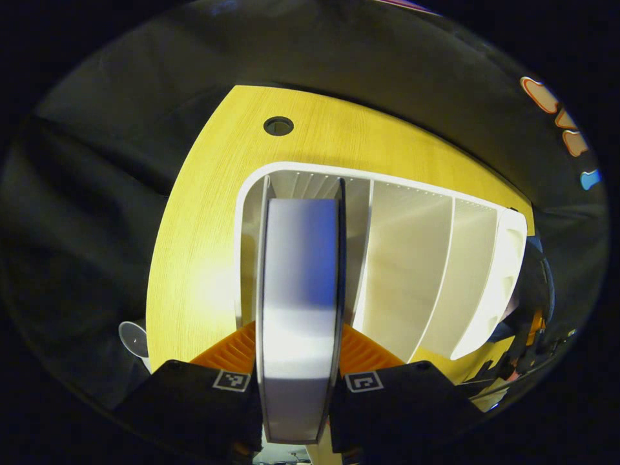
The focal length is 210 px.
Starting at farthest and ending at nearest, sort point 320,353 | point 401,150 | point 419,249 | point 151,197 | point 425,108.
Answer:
point 151,197 > point 401,150 > point 425,108 > point 419,249 > point 320,353

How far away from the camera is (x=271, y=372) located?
0.077 metres

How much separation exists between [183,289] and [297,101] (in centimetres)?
46.5

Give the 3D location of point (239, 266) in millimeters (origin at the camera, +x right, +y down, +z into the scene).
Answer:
(-47, 26, 132)

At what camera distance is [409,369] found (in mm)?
64

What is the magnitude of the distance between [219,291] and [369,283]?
0.788ft

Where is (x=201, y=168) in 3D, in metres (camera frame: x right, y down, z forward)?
(-0.187, -0.127, 0.308)

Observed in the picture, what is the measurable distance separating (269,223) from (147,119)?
471mm

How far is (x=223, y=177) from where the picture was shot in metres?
0.313

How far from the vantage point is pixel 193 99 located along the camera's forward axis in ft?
1.063

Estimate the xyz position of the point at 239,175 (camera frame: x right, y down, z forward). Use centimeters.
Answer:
(-11.7, -10.9, 31.8)

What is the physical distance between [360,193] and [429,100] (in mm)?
323

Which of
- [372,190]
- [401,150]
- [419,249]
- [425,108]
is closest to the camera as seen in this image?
[372,190]

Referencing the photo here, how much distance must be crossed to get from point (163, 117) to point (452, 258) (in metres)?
0.643

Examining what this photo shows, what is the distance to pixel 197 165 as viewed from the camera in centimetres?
30.8

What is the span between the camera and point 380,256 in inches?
11.85

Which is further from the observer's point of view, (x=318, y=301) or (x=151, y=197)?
(x=151, y=197)

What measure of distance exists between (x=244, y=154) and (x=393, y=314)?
0.366 metres

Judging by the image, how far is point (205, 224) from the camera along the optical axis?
0.975ft

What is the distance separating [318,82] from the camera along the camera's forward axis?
0.308 metres

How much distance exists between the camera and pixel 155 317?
0.256 meters

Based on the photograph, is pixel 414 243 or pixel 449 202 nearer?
pixel 449 202

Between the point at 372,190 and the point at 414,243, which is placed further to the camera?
the point at 414,243
